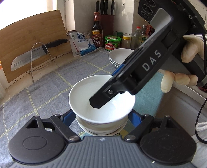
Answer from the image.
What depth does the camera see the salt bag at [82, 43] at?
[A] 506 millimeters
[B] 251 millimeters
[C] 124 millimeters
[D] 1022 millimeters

[A] 506 millimeters

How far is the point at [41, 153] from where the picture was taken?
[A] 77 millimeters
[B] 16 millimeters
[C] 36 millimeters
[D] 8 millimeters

[C] 36 millimeters

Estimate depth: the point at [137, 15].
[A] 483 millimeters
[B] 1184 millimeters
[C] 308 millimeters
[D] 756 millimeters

[A] 483 millimeters

